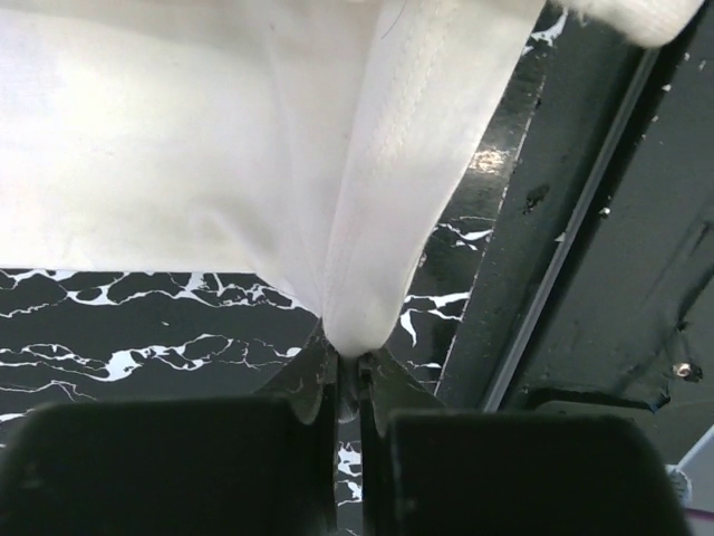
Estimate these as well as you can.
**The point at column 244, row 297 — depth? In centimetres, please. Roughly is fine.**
21 cm

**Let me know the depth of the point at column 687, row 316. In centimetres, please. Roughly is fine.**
21 cm

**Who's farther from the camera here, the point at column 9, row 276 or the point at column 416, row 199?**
the point at column 9, row 276

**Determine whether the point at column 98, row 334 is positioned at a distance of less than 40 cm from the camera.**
yes

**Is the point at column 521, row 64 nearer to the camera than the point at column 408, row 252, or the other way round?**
the point at column 408, row 252

